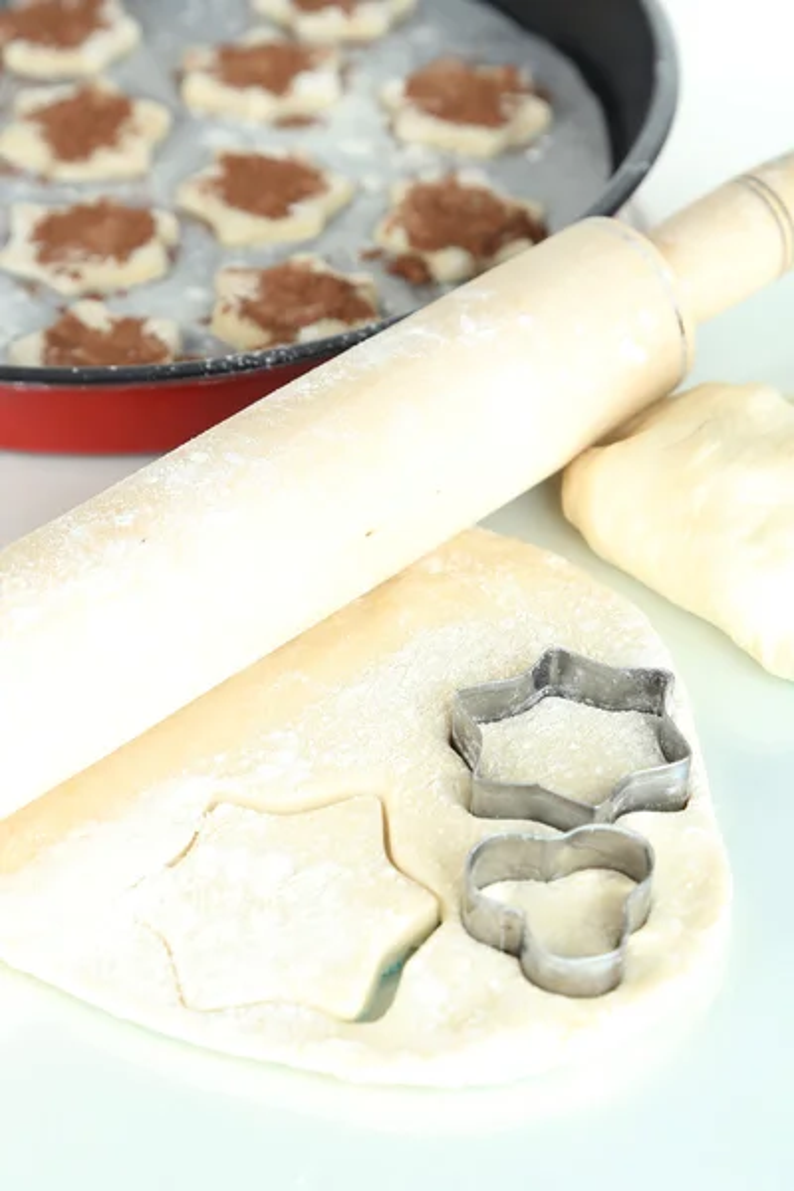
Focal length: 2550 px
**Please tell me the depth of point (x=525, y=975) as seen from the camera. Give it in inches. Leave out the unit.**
21

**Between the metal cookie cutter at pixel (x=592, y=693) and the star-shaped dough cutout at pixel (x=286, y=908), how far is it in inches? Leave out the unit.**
3

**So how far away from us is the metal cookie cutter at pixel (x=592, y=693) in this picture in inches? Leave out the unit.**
23

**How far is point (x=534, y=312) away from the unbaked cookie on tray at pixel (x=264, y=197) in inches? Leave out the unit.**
6

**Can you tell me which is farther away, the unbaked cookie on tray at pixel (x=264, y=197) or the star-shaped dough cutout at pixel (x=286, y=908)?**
unbaked cookie on tray

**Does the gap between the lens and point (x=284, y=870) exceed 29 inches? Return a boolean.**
False

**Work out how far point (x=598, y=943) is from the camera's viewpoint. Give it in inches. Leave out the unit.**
21

